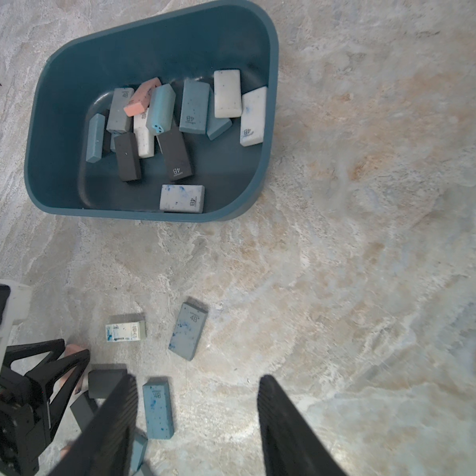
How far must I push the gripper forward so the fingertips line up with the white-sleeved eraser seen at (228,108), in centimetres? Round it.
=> I'd say 20cm.
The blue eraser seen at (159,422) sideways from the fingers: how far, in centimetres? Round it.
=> Approximately 4cm to the left.
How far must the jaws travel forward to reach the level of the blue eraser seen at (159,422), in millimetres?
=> 89mm along the approach axis.
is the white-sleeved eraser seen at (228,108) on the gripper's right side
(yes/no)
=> yes
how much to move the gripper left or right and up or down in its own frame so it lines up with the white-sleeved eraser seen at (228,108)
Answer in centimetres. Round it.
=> Shift 2cm to the right and 8cm up.
